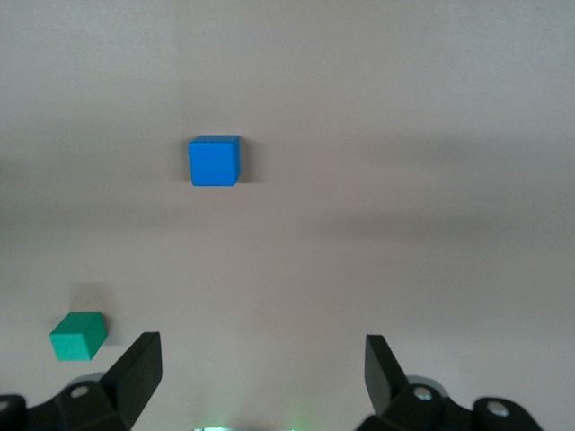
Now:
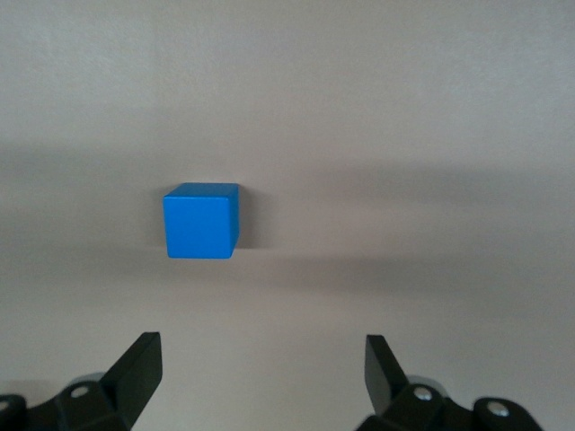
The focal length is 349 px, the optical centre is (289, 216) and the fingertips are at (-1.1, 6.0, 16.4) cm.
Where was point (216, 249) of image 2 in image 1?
[225, 178]
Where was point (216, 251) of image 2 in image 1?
[224, 180]
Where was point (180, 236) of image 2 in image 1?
[199, 170]
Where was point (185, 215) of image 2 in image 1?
[202, 155]
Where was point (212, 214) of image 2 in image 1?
[221, 154]
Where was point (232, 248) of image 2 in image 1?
[235, 179]
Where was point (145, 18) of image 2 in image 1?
[170, 16]
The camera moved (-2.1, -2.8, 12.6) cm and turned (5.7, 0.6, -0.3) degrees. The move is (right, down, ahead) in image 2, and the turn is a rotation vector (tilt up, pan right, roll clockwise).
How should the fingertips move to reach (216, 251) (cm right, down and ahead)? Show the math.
Same point in image 1: (224, 180)
Lens distortion: small
With the camera's turn undone = (224, 180) rotated by (-5.7, -0.6, 0.3) degrees = (221, 214)
Disparity in y = 214 - 251 = -37 px
Pixels from centre = 214 - 216 = -2 px
Depth = (focal length × move down - pixels from centre × move ahead) / disparity = (349 × (-2.8) - (-2) × 12.6) / (-37) = (-977.2 - (-25.2)) / (-37) = -952 / (-37) = 25.7 cm
Right of the camera = (x - centre x) × depth / focal length = (216 - 289) × 25.7 / 349 = -5.4 cm
Down from the camera = (y - centre y) × depth / focal length = (251 - 216) × 25.7 / 349 = 2.6 cm
From the fingertips = (right, down, depth) - fingertips = (-5.4, 2.6, 25.7) - (-1.1, 6.0, 16.4) = (-4.3, -3.4, 9.3) cm
Between the fingers? no
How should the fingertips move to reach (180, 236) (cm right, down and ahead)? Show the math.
Same point in image 1: (199, 170)
Lens distortion: small
With the camera's turn undone = (199, 170) rotated by (-5.7, -0.6, 0.3) degrees = (196, 204)
Disparity in y = 204 - 236 = -32 px
Pixels from centre = 204 - 216 = -12 px
Depth = (focal length × move down - pixels from centre × move ahead) / disparity = (349 × (-2.8) - (-12) × 12.6) / (-32) = (-977.2 - (-151.2)) / (-32) = -826 / (-32) = 25.8 cm
Right of the camera = (x - centre x) × depth / focal length = (180 - 289) × 25.8 / 349 = -8.1 cm
Down from the camera = (y - centre y) × depth / focal length = (236 - 216) × 25.8 / 349 = 1.5 cm
From the fingertips = (right, down, depth) - fingertips = (-8.1, 1.5, 25.8) - (-1.1, 6.0, 16.4) = (-7.0, -4.5, 9.4) cm
Between the fingers? no
